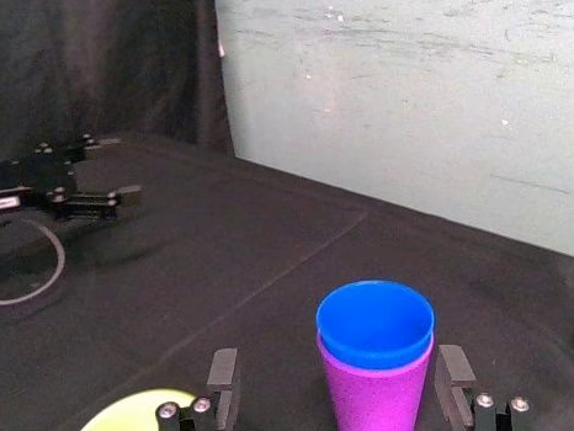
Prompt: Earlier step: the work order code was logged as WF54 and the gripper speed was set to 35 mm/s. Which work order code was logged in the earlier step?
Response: WF54

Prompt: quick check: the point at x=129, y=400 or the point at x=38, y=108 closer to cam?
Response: the point at x=129, y=400

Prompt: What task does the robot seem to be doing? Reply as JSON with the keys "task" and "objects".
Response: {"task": "stacking or unstacking cups", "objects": ["blue cup", "purple cup"]}

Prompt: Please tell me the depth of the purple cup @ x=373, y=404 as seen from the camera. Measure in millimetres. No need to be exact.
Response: 250 mm

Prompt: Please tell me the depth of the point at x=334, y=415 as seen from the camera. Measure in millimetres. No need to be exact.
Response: 316 mm

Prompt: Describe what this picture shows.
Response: A gripper's two fingers are on either side of a blue cup nested in a purple one on a dark cloth surface, with part of a yellow-green object at the bottom edge, another robot gripper at the left and a scuffed pale wall behind.

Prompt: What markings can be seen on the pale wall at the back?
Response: The pale wall has dark scuffs and scratches, mostly near the top.

